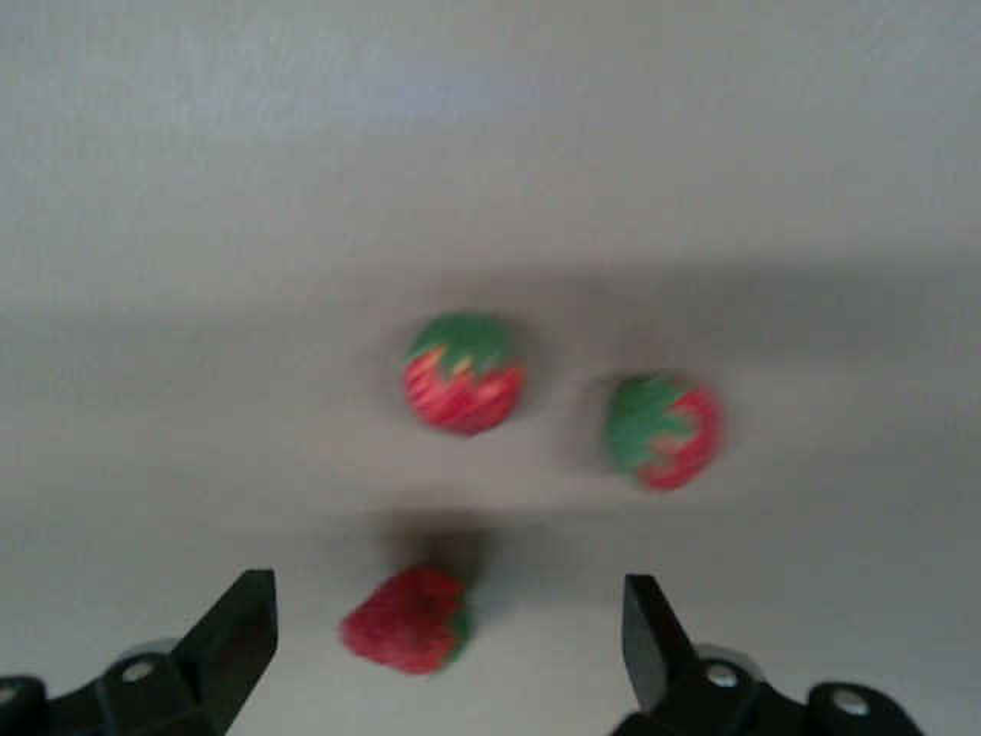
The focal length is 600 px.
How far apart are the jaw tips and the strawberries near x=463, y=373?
Approximately 0.061 m.
